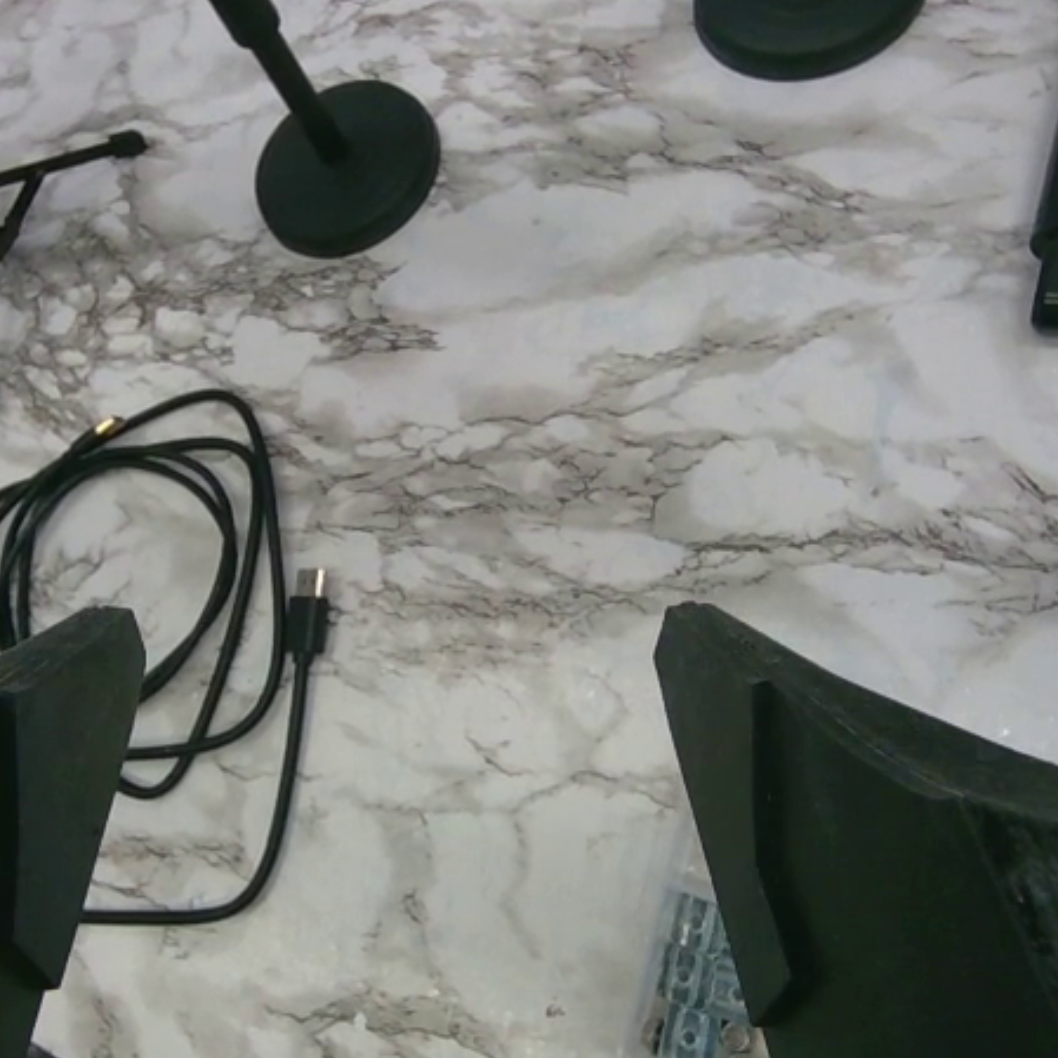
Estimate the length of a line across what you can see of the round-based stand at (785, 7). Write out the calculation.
Physical span: about 10.4 cm
Edge pixels: (696, 7), (920, 7)
Apparent span = 920 - 696 = 224 px
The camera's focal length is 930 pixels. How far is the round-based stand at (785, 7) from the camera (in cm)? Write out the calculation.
Distance = focal length * physical span / apparent span = 930 * 10.4 / 224 = 43.2 cm
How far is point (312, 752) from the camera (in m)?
0.427
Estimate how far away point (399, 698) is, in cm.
42.0
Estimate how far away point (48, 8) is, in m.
0.678
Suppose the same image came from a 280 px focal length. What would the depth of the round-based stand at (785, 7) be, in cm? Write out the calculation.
Distance = focal length * physical span / apparent span = 280 * 10.4 / 224 = 13.0 cm
